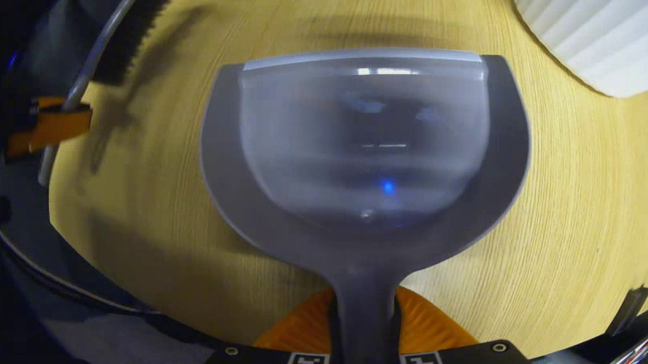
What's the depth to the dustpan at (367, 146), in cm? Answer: The dustpan at (367, 146) lies at roughly 14.9 cm from the camera.
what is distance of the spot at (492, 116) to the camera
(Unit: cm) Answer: The camera sees the spot at (492, 116) at a depth of 12.9 cm.
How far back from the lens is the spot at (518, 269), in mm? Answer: The range from the camera to the spot at (518, 269) is 124 mm.
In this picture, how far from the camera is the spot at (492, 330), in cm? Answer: The spot at (492, 330) appears at a camera distance of 12.1 cm.
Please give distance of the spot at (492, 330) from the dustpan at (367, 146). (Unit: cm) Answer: Measured in 3D, the distance from the spot at (492, 330) to the dustpan at (367, 146) is 20.2 cm.
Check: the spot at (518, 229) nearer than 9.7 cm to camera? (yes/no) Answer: No
